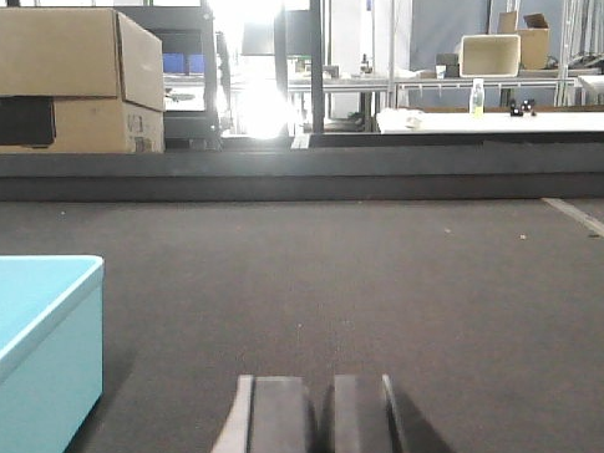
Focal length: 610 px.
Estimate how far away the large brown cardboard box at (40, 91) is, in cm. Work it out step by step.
Actual size ≈ 21.7 cm
Opposite edges: (40, 8), (40, 152)
Size in pixels = 152 − 8 = 144 px
Distance = focal length × actual size ÷ size in pixels = 610 × 21.7 ÷ 144 = 91.9 cm
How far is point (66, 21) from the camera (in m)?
0.936
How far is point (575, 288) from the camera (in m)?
0.628
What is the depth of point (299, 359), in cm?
50.1
